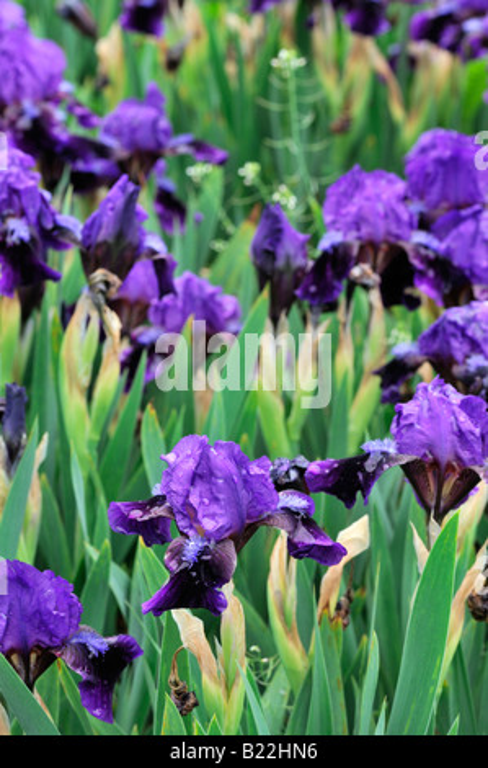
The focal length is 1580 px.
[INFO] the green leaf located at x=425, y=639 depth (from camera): 56 cm.
